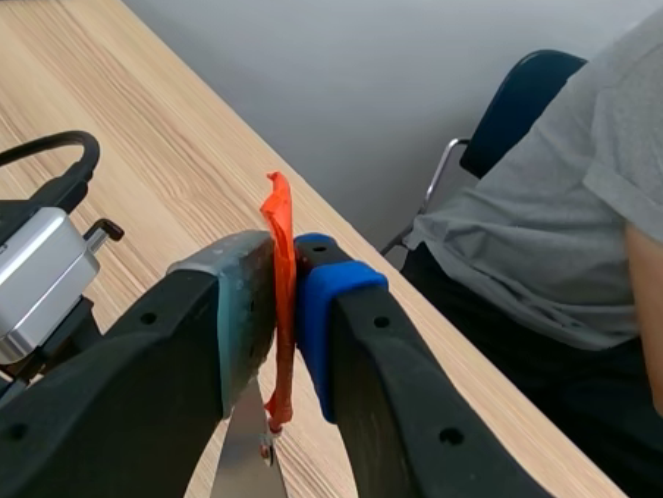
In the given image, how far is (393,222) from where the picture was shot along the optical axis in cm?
119.0

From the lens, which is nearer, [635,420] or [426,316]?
[426,316]

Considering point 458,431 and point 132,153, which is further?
point 132,153

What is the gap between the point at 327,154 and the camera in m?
1.058

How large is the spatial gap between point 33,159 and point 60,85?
113mm

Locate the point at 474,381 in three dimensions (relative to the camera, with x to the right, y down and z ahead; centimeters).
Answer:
(12.7, 11.7, 51.1)

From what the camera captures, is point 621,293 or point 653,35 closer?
point 653,35

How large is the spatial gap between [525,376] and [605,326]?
0.410 ft

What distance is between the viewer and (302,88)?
95.6 centimetres

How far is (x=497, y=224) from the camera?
76.1 cm

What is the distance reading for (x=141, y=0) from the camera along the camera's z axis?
0.842 metres

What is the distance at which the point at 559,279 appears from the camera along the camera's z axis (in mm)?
706

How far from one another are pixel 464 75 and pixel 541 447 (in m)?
0.643

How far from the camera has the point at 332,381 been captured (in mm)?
105

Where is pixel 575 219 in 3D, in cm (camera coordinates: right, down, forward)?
(29.2, -3.5, 68.1)

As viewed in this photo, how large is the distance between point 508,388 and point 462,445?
0.484 metres

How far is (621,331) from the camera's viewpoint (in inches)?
29.54
